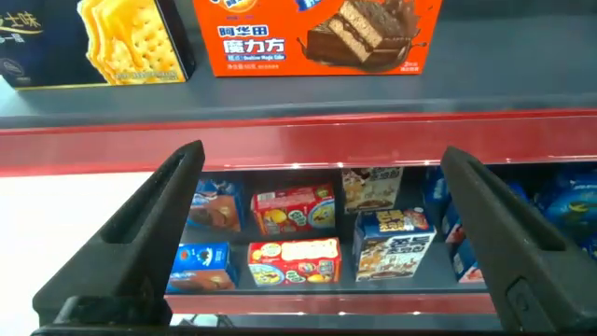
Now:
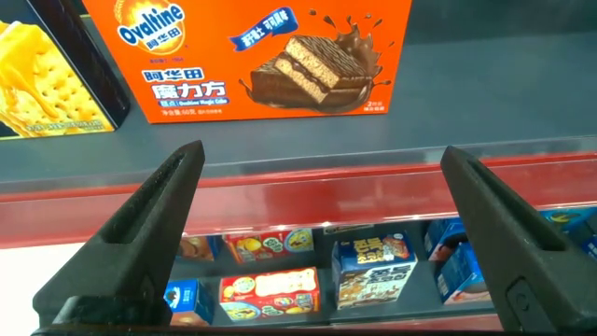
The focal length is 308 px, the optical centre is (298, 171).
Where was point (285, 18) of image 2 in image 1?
out of view
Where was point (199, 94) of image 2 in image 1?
[261, 50]
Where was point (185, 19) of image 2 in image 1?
out of view
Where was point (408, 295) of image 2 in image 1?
[424, 270]
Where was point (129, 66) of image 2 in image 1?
[208, 22]
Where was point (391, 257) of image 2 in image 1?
[411, 227]
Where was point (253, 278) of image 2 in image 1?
[279, 244]
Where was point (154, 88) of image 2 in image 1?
[225, 42]
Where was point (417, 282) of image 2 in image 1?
[434, 257]
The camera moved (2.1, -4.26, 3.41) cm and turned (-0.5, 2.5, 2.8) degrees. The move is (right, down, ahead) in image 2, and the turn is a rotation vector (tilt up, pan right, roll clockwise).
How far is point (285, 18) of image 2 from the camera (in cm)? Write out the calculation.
In image 1: out of view, so can't triangulate
Depth by eye ≈ 16.1 cm
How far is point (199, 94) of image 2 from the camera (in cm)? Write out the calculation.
In image 1: (261, 50)
Lens distortion: small
Corrected for the turn = (261, 50) rotated by (0.5, -2.5, -2.8) degrees = (241, 48)
Parallax in y = 48 - 94 = -46 px
Pixels from centre = 48 - 171 = -123 px
Depth = (focal length * move down - pixels from centre * move ahead) / parallax = (308 * (-4.26) - (-123) * 3.41) / (-46) = (-1312.08 - (-419.43)) / (-46) = -892.65 / (-46) = 19.4 cm
